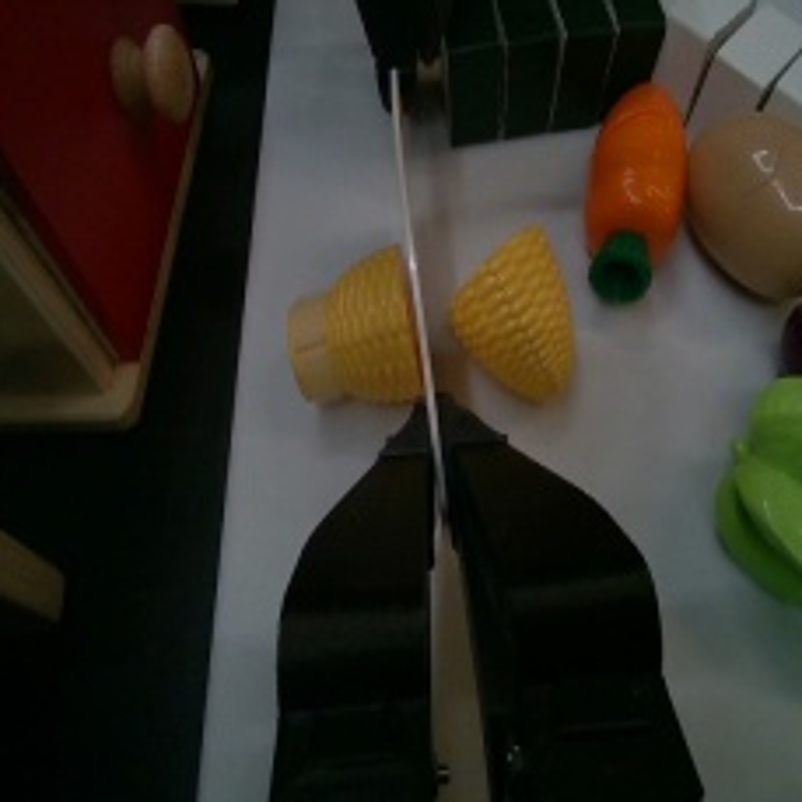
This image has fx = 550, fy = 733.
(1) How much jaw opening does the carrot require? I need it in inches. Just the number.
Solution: 1.4
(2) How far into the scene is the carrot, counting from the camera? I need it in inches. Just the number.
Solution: 8.0
